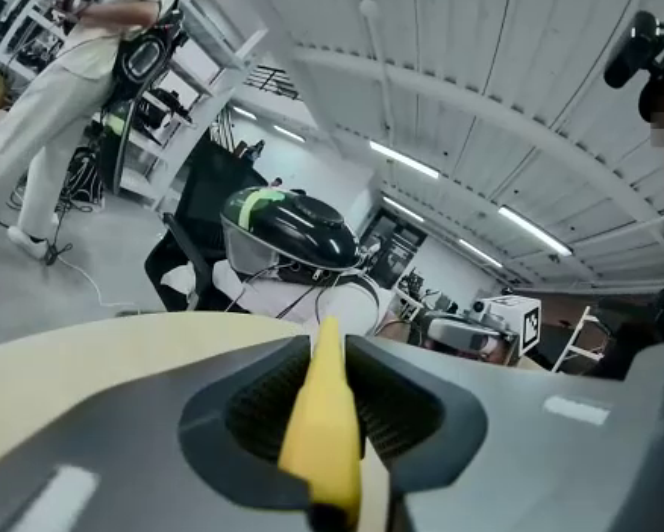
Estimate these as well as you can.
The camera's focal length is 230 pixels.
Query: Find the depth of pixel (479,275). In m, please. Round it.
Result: approximately 5.50 m
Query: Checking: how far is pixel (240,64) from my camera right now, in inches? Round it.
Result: approximately 66 in
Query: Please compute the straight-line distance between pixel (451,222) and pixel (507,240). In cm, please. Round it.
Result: approximately 138 cm
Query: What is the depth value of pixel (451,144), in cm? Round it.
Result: approximately 262 cm
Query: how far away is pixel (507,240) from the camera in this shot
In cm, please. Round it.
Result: approximately 412 cm
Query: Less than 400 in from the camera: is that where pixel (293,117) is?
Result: yes
